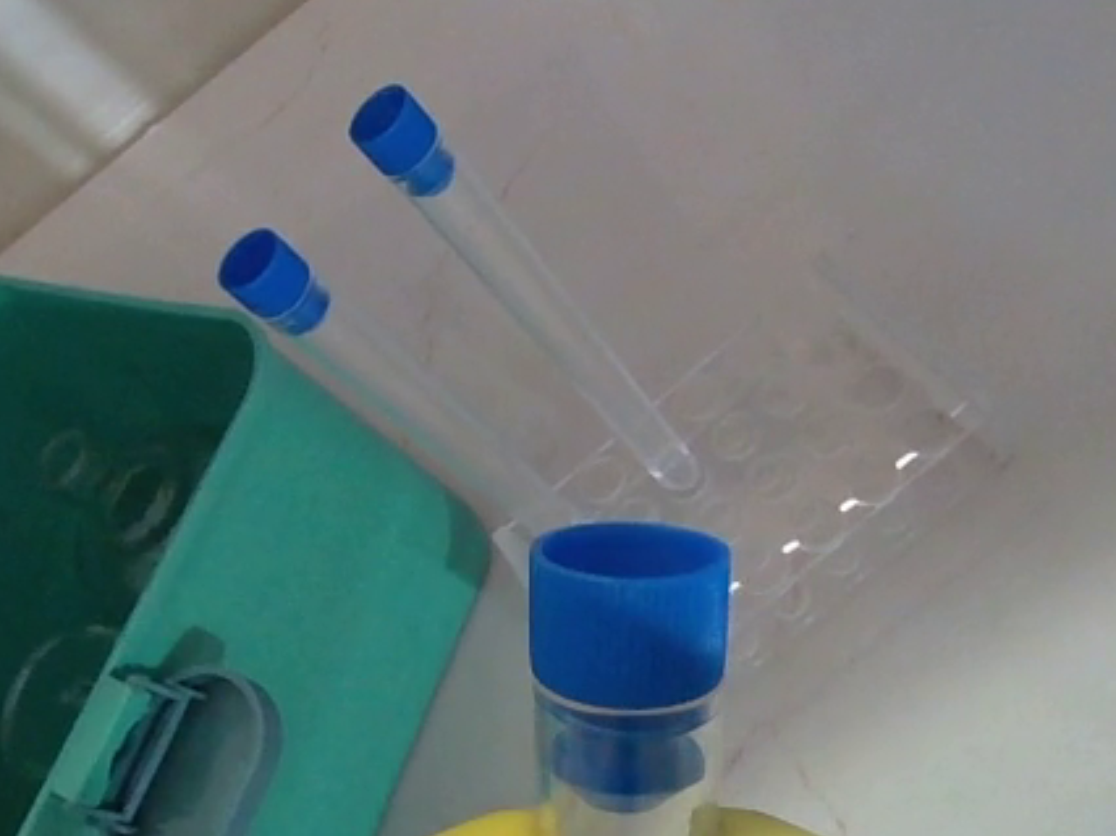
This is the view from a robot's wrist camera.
Pushing the blue cap at (265, 273) to the teal case at (365, 551) moves it, in depth from the camera, farther
The vertical direction in the picture that takes the tube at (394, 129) to the teal case at (365, 551) is down.
Toward the teal case at (365, 551), the blue cap at (265, 273) must move in the image in this vertical direction: down.
the depth move for the tube to reach the teal case at (365, 551), relative to the camera, is farther
